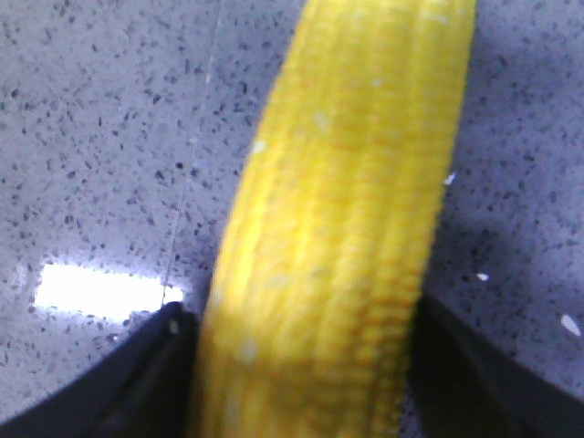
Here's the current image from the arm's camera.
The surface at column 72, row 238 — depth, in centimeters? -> Its depth is about 13.7 centimeters.
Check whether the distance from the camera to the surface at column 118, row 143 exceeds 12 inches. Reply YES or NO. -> NO
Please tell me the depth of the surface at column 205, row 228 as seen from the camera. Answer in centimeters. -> Roughly 13.8 centimeters.
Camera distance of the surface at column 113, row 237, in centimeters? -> Its depth is about 13.7 centimeters.
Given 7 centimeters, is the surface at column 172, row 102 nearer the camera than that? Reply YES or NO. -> NO
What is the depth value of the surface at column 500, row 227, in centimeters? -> About 13.9 centimeters.
